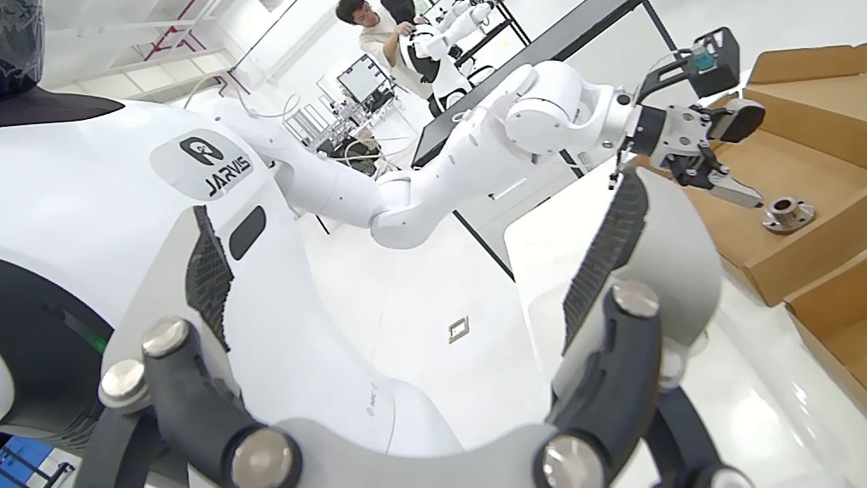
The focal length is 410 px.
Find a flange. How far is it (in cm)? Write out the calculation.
Location: (786, 215)
Opposite edges: (763, 223), (813, 206)
Apparent size = sqrt((813 - 763)^2 + (223 - 206)^2) = 53 px
Real size ≈ 5.9 cm
Depth = focal length * real size / apparent size = 410 * 5.9 / 53 = 45.6 cm
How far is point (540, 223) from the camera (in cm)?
88.7
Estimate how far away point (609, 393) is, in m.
0.06
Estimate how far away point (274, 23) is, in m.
5.79
